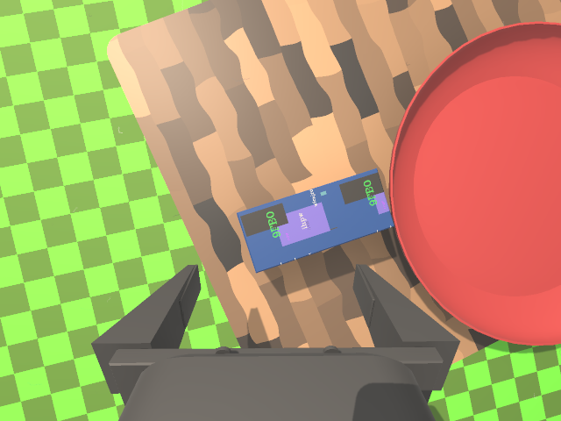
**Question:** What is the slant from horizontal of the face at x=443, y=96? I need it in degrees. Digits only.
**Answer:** 23

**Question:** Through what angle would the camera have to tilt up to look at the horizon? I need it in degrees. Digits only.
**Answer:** 85

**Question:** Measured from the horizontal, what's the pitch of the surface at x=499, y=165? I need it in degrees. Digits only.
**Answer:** 0

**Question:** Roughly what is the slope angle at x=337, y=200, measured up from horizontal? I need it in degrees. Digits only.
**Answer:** 0

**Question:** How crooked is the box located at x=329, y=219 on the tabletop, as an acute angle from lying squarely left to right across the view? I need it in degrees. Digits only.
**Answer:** 18

